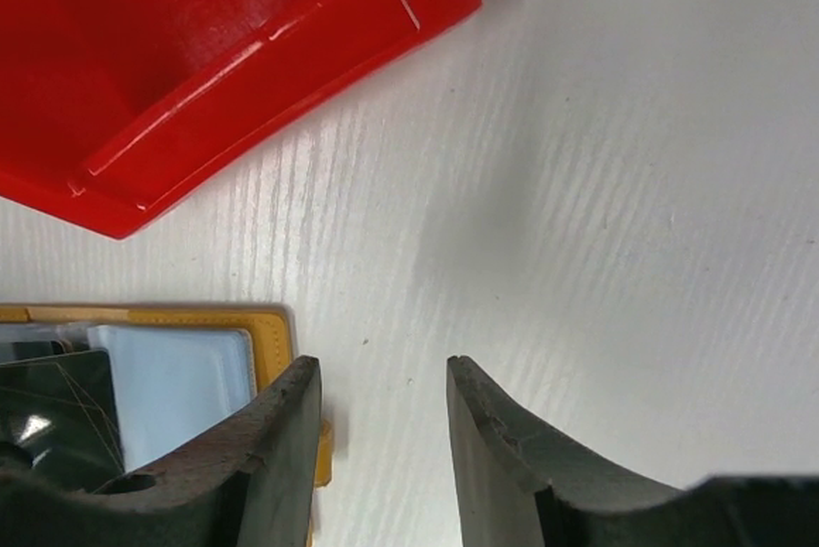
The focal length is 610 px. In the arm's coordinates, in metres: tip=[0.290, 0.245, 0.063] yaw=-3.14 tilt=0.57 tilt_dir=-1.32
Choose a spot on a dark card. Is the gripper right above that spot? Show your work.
Dark card: pixel (36, 403)
Spot straight below the gripper: (410, 292)
Gap right in the picture ~ -0.139 m
Gap up in the picture ~ -0.047 m
Picture right, in the arm's axes = (cos(yaw), sin(yaw)) = (cos(-3.14), sin(-3.14)) = (-1.000, -0.002)
Picture up, in the arm's axes = (-sin(yaw), cos(yaw)) = (0.002, -1.000)
Move = gap right * picture right + gap up * picture up = -0.139 * (-1.000, -0.002) + (-0.047) * (0.002, -1.000) = (0.139, 0.047) m
New position = tip + move = (0.290, 0.245) + (0.139, 0.047) = (0.429, 0.292) m
Length of the move = sqrt(0.139**2 + 0.047**2) = 0.147 m
Lined up (within 0.02 m)? 0.147 >= 0.02, so no
